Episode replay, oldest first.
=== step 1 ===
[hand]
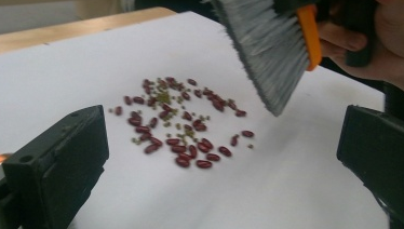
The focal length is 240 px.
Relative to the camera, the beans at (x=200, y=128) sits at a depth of twenty-nine centimetres.
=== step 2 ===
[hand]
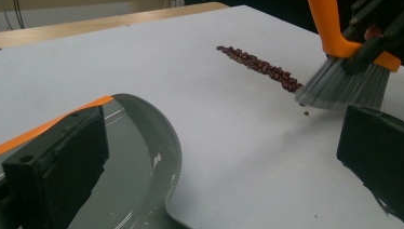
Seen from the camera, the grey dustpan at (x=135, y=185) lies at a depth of nineteen centimetres.
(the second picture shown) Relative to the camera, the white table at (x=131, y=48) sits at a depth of thirty-seven centimetres.
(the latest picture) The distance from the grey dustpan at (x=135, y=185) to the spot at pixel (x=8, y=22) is one hundred forty-nine centimetres.
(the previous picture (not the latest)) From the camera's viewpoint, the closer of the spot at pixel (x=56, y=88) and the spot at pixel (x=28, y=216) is the spot at pixel (x=28, y=216).
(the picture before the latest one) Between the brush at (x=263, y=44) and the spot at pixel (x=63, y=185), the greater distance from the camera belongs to the brush at (x=263, y=44).
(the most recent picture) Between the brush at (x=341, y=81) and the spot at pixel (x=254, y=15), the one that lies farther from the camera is the spot at pixel (x=254, y=15).
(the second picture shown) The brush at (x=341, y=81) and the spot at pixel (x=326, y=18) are eight centimetres apart.
